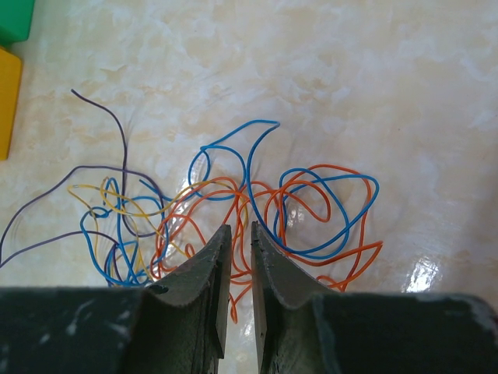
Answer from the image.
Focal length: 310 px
### To push the yellow bin located at column 12, row 78 off the farther of the photo's left and right edges, which side of it do I poke, left or right?
Options: right | left
left

### Does the left half of the photo contain more or less of the green bin located at column 16, row 12 than the right half?
Options: less | more
more

### Is the yellow bin located at column 12, row 78 closer to the image's left edge than to its right edge?
Options: yes | no
yes

